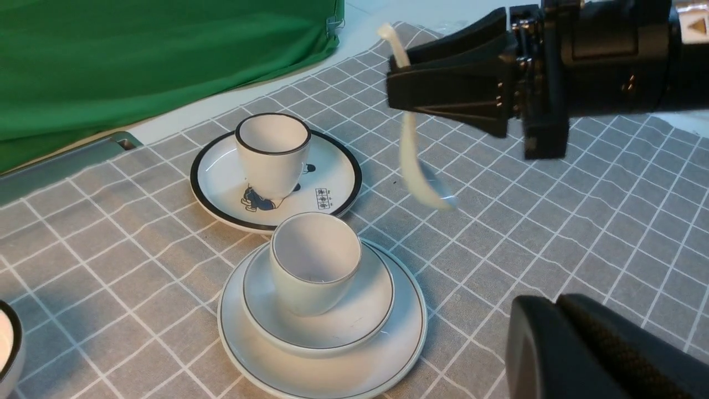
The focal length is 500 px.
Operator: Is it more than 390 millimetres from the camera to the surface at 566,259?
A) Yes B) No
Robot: A
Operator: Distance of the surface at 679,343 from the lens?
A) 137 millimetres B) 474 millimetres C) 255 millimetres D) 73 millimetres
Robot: B
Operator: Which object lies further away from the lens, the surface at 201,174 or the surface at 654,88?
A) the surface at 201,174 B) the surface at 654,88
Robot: A
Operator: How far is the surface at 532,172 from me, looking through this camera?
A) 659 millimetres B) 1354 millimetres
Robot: A
